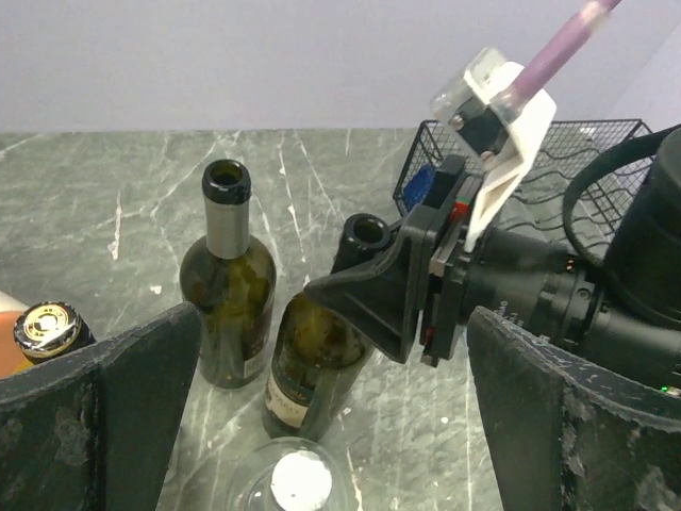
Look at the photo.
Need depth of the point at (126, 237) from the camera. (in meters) 0.571
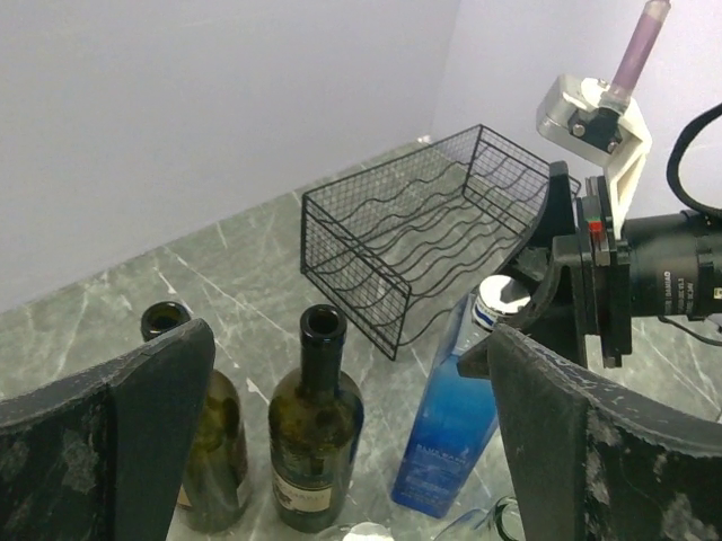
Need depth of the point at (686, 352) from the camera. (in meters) 0.703
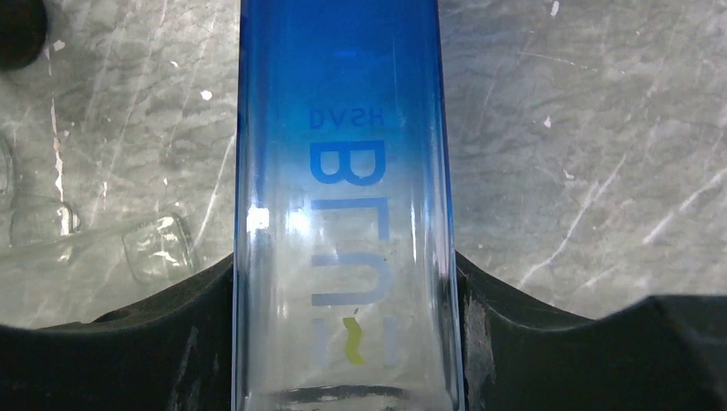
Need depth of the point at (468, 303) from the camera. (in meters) 0.096
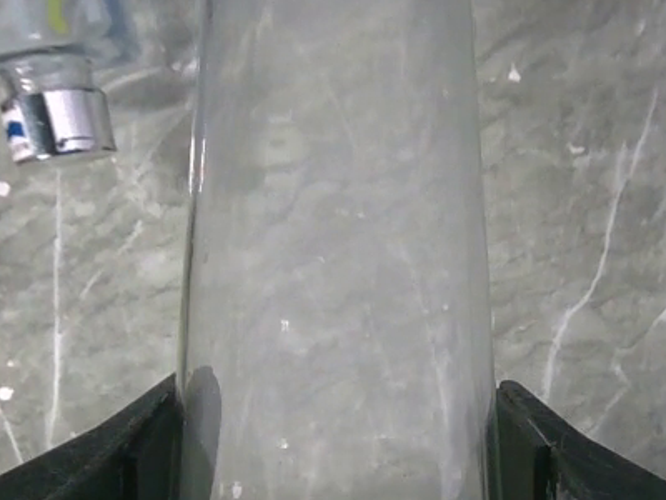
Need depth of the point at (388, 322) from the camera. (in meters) 0.124
